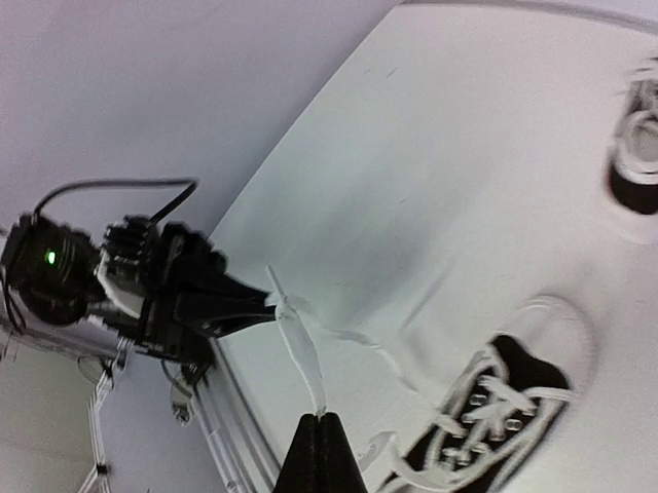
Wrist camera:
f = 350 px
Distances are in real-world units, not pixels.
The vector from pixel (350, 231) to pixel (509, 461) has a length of 12.6 inches.
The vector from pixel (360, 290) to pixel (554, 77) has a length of 13.9 inches.
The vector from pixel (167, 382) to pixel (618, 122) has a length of 29.6 inches.
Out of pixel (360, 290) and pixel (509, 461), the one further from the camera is pixel (360, 290).
